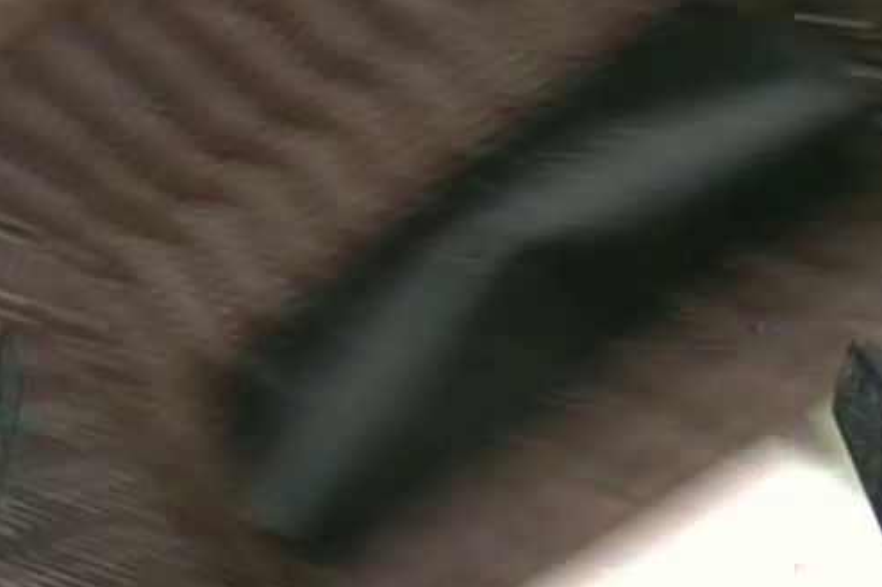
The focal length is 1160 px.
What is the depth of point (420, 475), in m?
0.303
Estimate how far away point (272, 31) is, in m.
0.330
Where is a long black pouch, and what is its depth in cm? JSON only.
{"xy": [534, 264], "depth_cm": 30.2}
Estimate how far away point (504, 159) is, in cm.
31.5
